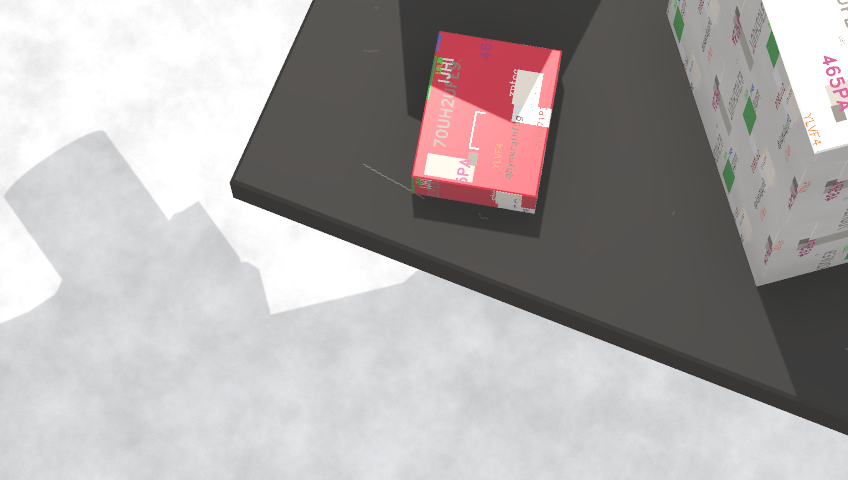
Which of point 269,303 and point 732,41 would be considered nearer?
point 732,41

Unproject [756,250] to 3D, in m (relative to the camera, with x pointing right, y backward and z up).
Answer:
(0.169, -1.233, -0.005)

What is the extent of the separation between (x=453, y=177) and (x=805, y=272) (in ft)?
0.62

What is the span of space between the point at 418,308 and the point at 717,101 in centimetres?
100.1

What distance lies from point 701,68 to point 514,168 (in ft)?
0.36

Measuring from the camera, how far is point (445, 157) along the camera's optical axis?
125.0 cm

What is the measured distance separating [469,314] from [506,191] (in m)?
0.97

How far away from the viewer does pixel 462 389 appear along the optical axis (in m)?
2.19

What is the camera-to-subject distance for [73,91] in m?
2.28

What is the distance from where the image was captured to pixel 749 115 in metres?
1.17

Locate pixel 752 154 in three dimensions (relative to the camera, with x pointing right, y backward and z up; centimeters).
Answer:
(16.0, -118.5, 4.2)

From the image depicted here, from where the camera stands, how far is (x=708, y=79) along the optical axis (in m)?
1.24

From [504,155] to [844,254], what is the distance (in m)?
0.18

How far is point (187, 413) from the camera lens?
2184 millimetres

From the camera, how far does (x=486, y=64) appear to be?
126.6 centimetres

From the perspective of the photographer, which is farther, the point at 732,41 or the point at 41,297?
the point at 41,297

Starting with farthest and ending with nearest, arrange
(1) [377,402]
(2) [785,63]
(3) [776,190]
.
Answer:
(1) [377,402], (3) [776,190], (2) [785,63]

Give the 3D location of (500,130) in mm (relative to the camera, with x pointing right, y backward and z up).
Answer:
(39, -1254, 56)

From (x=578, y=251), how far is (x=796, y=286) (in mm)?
114

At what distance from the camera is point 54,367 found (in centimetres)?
219.7

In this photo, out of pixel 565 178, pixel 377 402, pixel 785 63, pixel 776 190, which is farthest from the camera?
pixel 377 402

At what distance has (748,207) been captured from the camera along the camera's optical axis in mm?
1226
